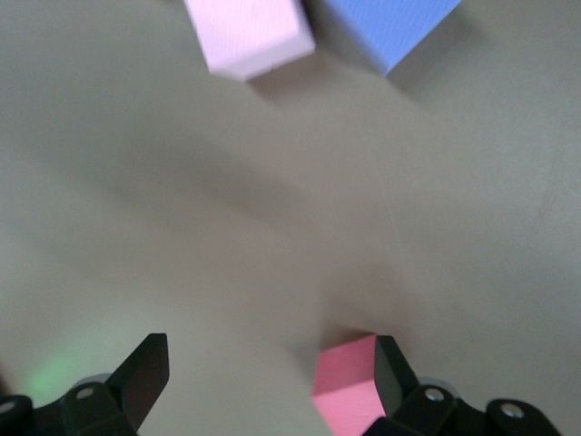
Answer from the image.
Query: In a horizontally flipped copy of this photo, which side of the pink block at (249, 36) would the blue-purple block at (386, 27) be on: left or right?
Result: Left.
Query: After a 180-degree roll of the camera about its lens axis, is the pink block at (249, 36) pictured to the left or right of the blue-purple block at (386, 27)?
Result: Right.
